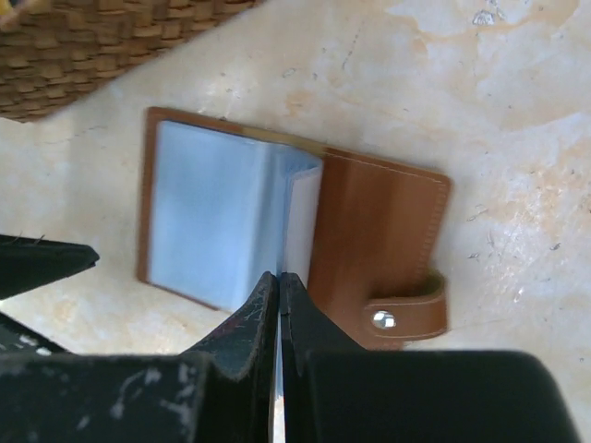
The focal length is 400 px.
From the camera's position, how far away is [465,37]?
0.166 m

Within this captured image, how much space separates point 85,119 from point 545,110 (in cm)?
23.6

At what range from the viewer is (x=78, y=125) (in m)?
0.234

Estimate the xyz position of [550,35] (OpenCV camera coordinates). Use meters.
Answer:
(0.101, -0.074, 0.157)

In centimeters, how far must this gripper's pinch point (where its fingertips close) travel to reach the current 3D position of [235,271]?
6.9

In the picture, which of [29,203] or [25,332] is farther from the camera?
[25,332]

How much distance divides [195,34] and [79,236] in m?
0.145

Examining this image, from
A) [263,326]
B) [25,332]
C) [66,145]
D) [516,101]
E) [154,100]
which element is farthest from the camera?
[25,332]

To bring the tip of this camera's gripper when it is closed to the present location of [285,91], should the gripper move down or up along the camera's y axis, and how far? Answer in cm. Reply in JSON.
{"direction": "up", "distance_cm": 8.4}

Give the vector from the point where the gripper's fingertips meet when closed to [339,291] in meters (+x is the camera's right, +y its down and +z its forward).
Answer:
(0.026, 0.013, 0.048)

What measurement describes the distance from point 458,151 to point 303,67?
81 millimetres

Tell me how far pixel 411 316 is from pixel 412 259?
2.5 centimetres

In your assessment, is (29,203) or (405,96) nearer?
(405,96)

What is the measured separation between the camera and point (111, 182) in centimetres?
23.6

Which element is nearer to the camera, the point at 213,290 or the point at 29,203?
the point at 213,290

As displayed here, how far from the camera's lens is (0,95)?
0.616ft

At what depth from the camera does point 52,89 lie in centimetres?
20.0

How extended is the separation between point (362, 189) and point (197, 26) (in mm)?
110

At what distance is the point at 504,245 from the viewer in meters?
0.178

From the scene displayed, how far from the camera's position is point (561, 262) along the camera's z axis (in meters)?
0.172

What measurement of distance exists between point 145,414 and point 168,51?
212 mm

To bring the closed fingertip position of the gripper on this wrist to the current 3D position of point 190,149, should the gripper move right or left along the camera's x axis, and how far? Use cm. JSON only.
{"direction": "left", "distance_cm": 5.0}

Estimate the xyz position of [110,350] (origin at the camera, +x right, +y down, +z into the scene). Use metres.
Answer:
(-0.124, 0.086, 0.265)

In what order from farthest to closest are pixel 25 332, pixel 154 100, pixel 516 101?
pixel 25 332 → pixel 154 100 → pixel 516 101

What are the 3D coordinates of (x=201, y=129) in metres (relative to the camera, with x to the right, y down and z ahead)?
(-0.048, -0.047, 0.204)

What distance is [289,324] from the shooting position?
95mm

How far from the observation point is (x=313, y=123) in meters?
0.192
